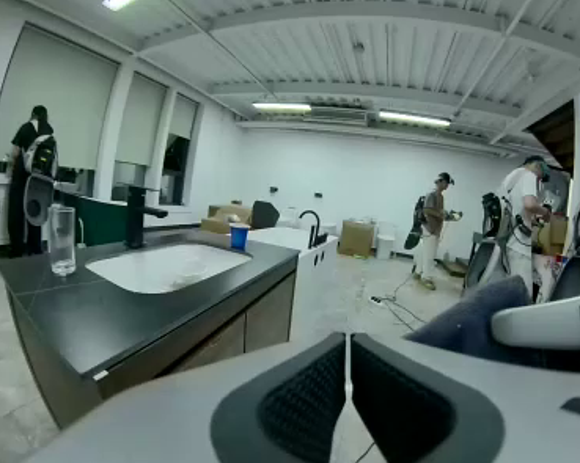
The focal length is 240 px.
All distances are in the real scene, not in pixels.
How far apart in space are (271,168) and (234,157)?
1.016 m

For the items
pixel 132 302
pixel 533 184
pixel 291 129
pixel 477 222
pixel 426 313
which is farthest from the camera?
pixel 291 129

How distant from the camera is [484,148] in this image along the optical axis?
357.6 cm

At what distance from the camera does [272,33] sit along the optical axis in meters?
2.498

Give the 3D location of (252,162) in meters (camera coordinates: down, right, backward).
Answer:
(-1.699, -0.963, -5.812)

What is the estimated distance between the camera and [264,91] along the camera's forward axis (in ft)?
13.085

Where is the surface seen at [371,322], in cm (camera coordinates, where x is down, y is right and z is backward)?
(82.6, 70.2, -195.6)

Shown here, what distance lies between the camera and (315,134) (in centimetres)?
519.1

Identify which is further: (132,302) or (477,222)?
(477,222)

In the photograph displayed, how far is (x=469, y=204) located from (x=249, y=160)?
17.201ft

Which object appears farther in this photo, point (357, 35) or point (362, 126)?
point (362, 126)

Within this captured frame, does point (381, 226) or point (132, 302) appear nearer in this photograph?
point (132, 302)

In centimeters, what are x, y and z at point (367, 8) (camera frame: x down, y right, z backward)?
(-211.9, 62.1, -162.8)

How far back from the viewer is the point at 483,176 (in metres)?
3.916

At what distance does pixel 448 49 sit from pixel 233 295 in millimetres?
3251

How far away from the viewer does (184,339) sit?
384mm

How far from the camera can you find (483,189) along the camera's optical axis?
12.902 ft

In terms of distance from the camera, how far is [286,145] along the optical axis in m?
5.456

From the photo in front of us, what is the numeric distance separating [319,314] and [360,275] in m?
1.472

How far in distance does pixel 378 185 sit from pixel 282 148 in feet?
7.964

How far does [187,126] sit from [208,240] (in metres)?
4.719

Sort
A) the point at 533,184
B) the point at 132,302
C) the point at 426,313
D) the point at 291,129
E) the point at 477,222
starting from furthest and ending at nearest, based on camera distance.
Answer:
the point at 291,129 → the point at 477,222 → the point at 426,313 → the point at 533,184 → the point at 132,302

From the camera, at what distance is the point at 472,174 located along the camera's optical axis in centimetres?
401.5
